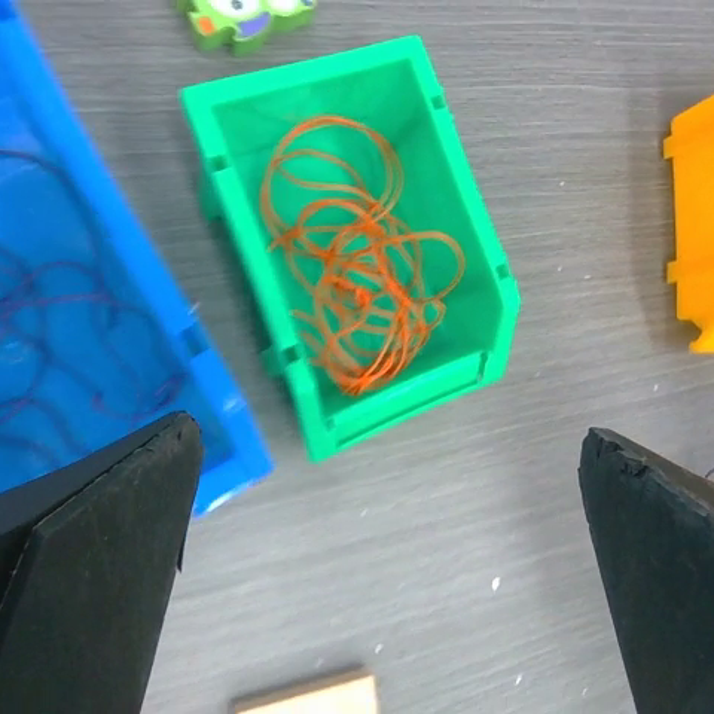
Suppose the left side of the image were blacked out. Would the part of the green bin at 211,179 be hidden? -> Yes
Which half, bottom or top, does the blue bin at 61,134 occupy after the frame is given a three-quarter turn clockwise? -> Bottom
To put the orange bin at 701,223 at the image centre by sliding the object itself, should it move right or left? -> Left
